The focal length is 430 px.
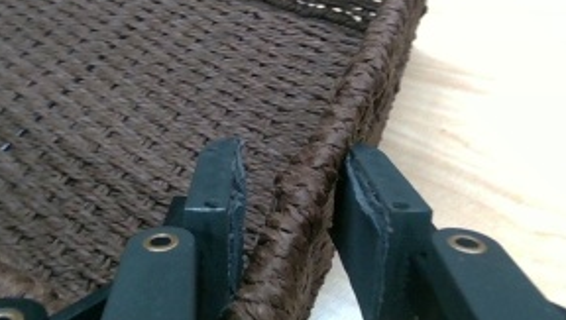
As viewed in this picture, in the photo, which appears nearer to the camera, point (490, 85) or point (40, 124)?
point (40, 124)

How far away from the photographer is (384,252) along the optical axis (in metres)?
0.078

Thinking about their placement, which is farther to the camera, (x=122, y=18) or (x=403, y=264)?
(x=122, y=18)

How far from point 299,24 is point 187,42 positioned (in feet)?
0.244

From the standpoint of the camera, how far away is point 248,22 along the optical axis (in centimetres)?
28.2

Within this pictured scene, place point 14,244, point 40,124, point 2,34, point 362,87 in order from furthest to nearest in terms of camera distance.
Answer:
point 2,34, point 40,124, point 14,244, point 362,87

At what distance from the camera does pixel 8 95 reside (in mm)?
241

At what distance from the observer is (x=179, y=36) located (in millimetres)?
273

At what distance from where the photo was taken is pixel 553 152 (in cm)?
24.7

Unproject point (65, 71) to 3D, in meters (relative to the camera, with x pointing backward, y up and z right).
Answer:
(-0.253, 0.055, -0.134)

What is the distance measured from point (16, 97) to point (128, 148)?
8.4 centimetres

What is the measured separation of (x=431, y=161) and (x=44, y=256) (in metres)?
0.201

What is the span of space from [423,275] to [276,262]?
0.084ft

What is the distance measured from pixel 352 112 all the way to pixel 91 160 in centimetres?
16.0

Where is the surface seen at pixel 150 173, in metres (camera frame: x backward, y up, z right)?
(-0.214, -0.007, -0.068)

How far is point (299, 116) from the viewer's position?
0.784ft

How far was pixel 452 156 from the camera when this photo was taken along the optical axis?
0.797 ft

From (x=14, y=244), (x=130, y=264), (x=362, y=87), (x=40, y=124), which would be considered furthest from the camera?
(x=40, y=124)

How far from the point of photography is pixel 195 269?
0.065 metres

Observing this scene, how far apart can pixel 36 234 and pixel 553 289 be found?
238 mm

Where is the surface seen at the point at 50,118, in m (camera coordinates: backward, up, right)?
(-0.232, 0.023, -0.132)

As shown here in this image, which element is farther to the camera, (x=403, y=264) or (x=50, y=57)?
(x=50, y=57)

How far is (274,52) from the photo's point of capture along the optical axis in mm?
267
